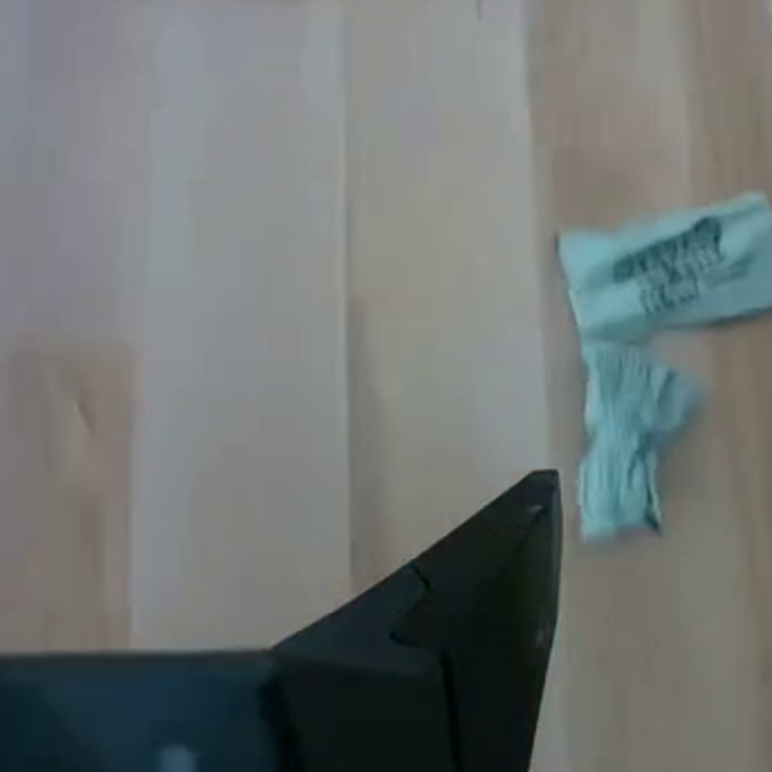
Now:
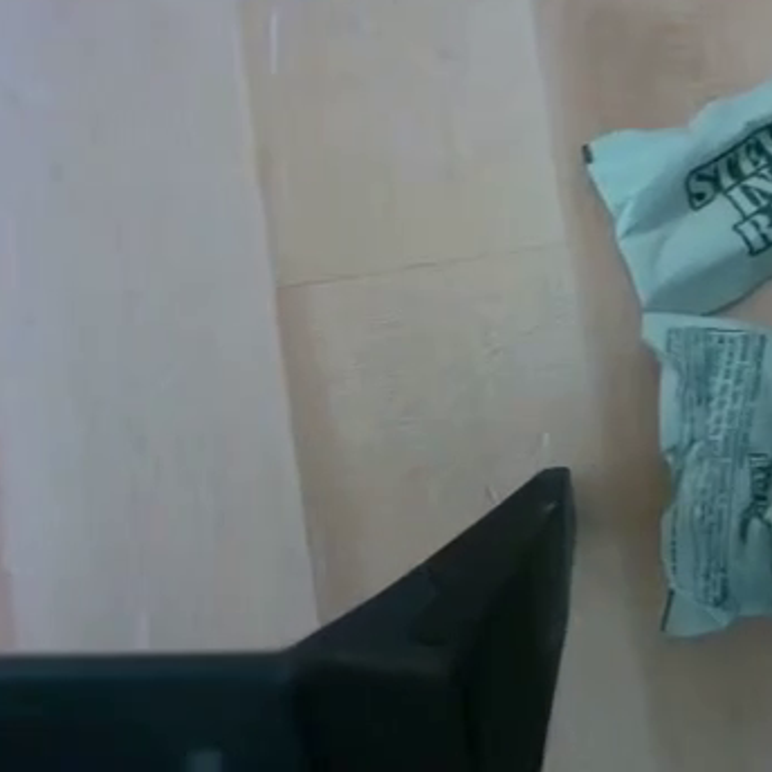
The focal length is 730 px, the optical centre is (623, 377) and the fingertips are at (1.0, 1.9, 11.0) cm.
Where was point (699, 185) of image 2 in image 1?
[621, 269]
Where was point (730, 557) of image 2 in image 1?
[621, 486]
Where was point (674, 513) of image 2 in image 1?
[589, 460]
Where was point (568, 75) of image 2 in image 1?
[549, 190]
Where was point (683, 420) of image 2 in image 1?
[600, 405]
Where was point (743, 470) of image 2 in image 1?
[634, 436]
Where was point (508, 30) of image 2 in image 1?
[515, 157]
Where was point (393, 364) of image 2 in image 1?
[419, 351]
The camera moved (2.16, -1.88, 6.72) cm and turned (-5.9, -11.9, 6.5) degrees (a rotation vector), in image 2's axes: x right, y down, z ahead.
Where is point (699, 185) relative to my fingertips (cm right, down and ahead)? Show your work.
Same point in image 1: (621, 269)
Lens distortion: small
With the camera's turn undone = (621, 269) rotated by (5.9, 11.9, -6.5) degrees = (759, 180)
Parallax in x = 759 - 699 = 60 px
Pixels from centre = 759 - 623 = 136 px
Depth = (focal length · move right - pixels from centre · move ahead) / parallax = (730 · 2.16 - 136 · 6.72) / 60 = (1576.8 - 913.92) / 60 = 662.88 / 60 = 11.0 cm
Right of the camera = (x - centre x) · depth / focal length = (699 - 623) · 11.0 / 730 = 1.1 cm
Down from the camera = (y - centre y) · depth / focal length = (185 - 377) · 11.0 / 730 = -2.9 cm
From the fingertips = (right, down, depth) - fingertips = (1.1, -2.9, 11.0) - (1.0, 1.9, 11.0) = (0.1, -4.8, 0.0) cm
Between the fingers? no
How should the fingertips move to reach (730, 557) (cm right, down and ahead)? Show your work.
Same point in image 1: (621, 486)
Lens distortion: small
With the camera's turn undone = (621, 486) rotated by (5.9, 11.9, -6.5) degrees = (782, 402)
Parallax in y = 402 - 557 = -155 px
Pixels from centre = 402 - 377 = 25 px
Depth = (focal length · move down - pixels from centre · move ahead) / parallax = (730 · (-1.88) - 25 · 6.72) / (-155) = (-1372.4 - 168) / (-155) = -1540.4 / (-155) = 9.9 cm
Right of the camera = (x - centre x) · depth / focal length = (730 - 623) · 9.9 / 730 = 1.5 cm
Down from the camera = (y - centre y) · depth / focal length = (557 - 377) · 9.9 / 730 = 2.4 cm
From the fingertips = (right, down, depth) - fingertips = (1.5, 2.4, 9.9) - (1.0, 1.9, 11.0) = (0.5, 0.5, -1.1) cm
Between the fingers? yes
